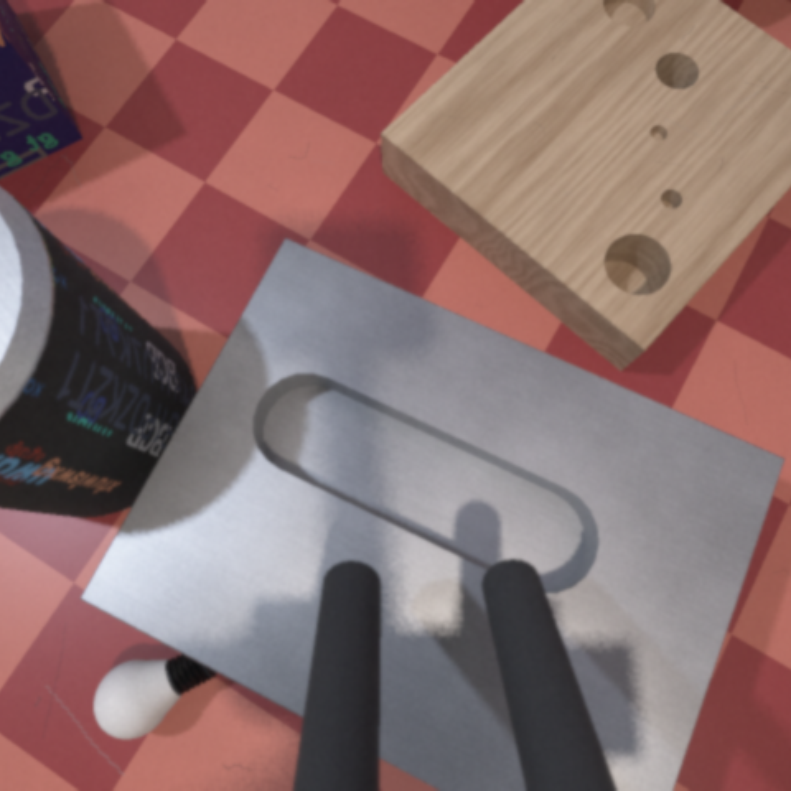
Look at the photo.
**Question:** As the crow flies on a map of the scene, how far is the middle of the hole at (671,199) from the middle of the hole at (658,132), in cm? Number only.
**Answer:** 2.7

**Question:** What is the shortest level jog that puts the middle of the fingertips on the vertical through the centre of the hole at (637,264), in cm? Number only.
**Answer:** 12.9

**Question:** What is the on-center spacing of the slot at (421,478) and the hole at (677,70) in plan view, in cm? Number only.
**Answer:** 18.5

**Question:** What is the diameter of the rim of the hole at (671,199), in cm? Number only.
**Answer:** 0.8

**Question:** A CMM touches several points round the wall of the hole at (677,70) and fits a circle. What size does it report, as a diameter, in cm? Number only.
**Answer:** 1.6

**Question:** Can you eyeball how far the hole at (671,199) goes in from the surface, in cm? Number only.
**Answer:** 0.8

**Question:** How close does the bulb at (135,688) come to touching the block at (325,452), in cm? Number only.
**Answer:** 0.4

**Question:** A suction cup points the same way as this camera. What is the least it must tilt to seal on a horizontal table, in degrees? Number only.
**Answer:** 14

